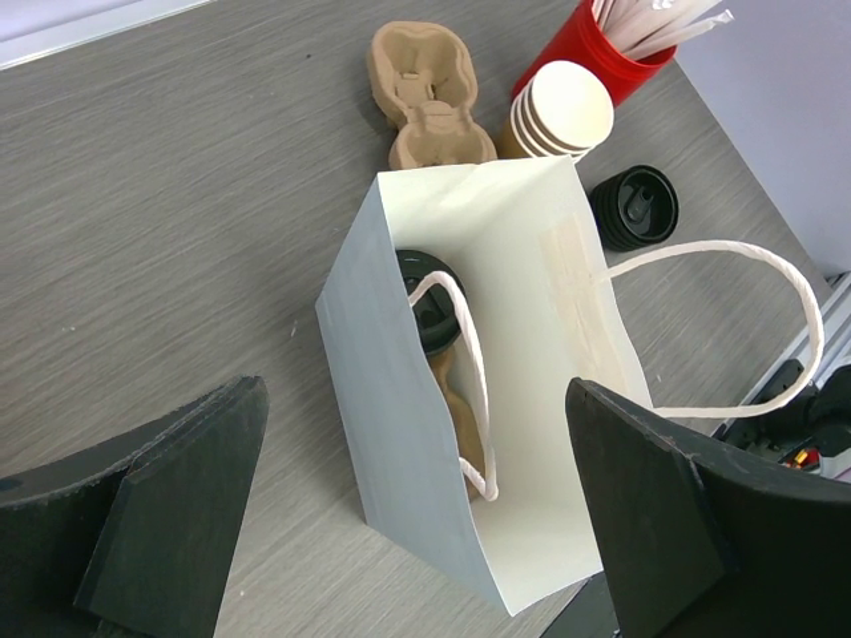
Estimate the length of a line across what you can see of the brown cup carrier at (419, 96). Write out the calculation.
Real size ≈ 10.5 cm
Endpoints: (380, 106), (477, 83)
Size in pixels = √((477 − 380)² + (106 − 83)²) = 100 px
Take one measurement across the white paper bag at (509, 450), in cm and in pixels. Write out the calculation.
Real size ≈ 18.8 cm
Endpoints: (450, 574), (603, 257)
Size in pixels = √((603 − 450)² + (574 − 257)²) = 352 px
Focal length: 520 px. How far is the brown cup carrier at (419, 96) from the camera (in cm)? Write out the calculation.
Depth = focal length × real size ÷ size in pixels = 520 × 10.5 ÷ 100 = 54.6 cm
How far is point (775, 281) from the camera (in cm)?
71.8
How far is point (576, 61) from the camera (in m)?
0.522
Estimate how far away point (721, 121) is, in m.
0.781
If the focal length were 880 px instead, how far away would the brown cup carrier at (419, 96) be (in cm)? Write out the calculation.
Depth = focal length × real size ÷ size in pixels = 880 × 10.5 ÷ 100 = 92.4 cm
